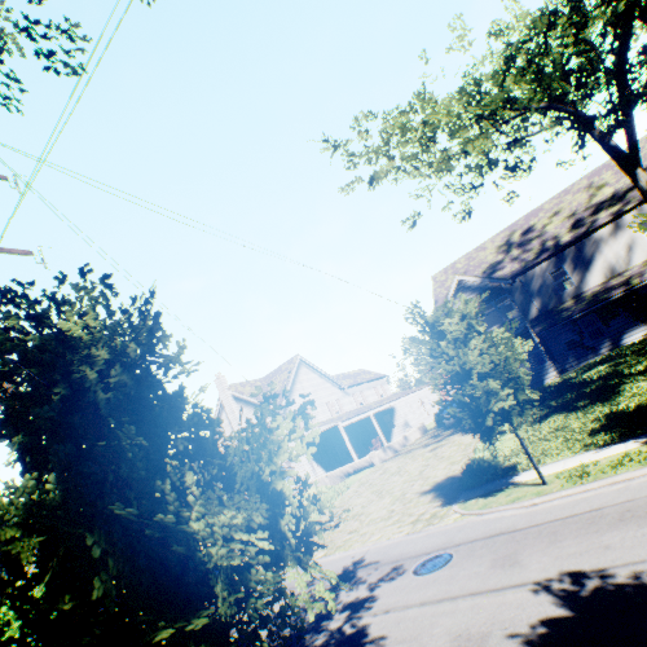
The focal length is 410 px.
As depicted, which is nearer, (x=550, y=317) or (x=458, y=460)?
(x=458, y=460)

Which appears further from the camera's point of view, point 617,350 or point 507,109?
point 617,350

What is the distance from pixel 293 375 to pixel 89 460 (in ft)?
113

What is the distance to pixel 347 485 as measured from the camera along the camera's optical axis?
1105 inches

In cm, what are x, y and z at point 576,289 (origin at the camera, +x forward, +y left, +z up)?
(2592, -1552, 199)

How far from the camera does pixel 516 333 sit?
2673cm

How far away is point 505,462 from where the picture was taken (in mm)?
16335

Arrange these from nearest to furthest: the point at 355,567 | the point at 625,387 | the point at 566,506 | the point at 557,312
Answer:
the point at 566,506 < the point at 355,567 < the point at 625,387 < the point at 557,312

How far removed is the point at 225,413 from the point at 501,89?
1266 inches

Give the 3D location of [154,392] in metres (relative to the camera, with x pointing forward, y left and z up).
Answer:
(4.44, 1.84, -0.77)

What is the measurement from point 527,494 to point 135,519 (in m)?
12.0

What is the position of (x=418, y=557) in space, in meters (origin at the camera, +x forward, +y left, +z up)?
(10.92, -2.60, -6.43)

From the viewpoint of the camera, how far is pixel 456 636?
6.65 meters

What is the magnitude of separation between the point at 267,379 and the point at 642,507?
35.4 metres

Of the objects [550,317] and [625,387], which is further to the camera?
[550,317]

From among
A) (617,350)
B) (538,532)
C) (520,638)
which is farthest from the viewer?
(617,350)

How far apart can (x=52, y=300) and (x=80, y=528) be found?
1842mm

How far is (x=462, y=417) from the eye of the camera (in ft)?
43.6

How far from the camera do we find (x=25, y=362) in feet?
12.2

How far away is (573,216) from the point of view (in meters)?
27.5

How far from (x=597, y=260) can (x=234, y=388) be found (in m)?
29.3

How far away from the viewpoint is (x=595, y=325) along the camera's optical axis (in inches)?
1009

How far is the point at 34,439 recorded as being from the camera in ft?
11.2
